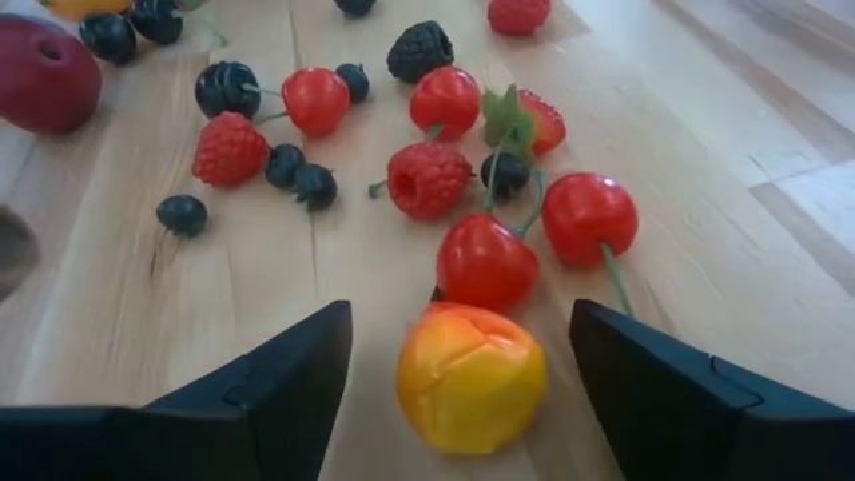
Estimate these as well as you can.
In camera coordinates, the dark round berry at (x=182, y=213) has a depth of 14.0 centimetres.
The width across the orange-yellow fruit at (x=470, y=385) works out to 2.9 centimetres.
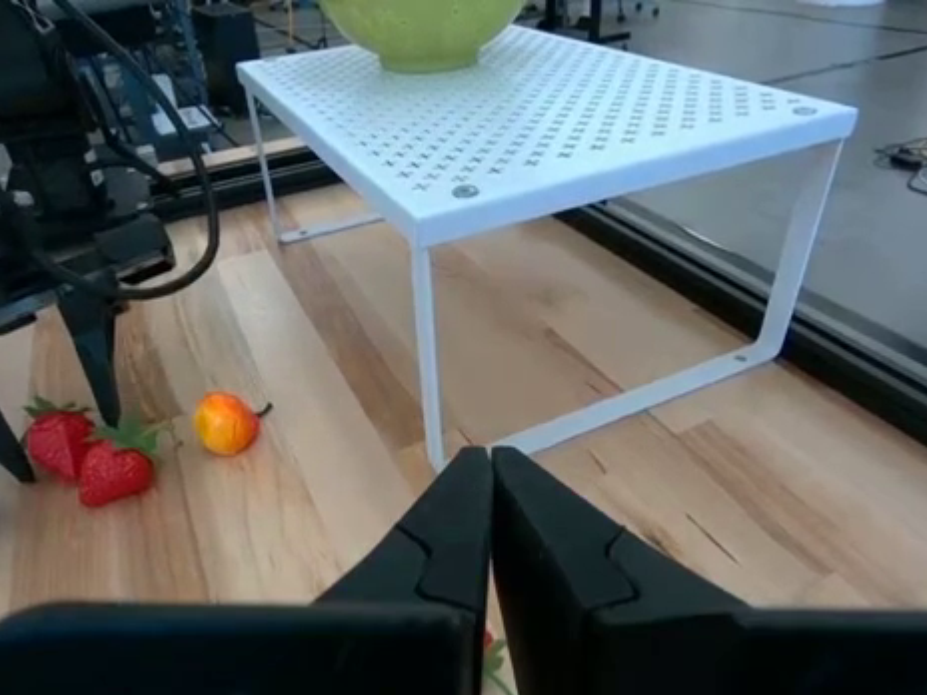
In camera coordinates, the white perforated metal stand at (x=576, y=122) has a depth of 30.1 centimetres.
